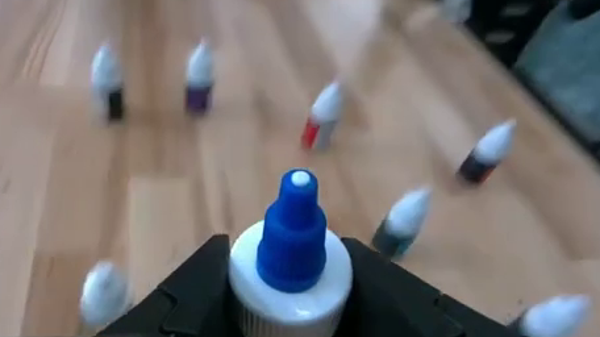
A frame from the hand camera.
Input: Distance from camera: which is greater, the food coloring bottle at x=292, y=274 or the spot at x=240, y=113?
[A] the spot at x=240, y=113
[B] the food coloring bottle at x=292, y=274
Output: A
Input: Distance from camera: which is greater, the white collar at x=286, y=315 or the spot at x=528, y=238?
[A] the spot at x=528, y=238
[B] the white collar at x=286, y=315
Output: A
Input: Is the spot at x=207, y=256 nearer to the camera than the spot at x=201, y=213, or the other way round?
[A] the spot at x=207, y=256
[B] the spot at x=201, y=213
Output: A
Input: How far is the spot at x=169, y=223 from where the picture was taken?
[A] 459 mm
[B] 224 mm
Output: B
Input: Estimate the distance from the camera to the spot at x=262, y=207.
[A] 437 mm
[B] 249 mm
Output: B
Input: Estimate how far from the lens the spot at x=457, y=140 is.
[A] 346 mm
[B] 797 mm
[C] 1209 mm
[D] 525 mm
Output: A
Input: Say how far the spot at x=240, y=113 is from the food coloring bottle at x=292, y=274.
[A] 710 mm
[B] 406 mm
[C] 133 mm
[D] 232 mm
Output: D
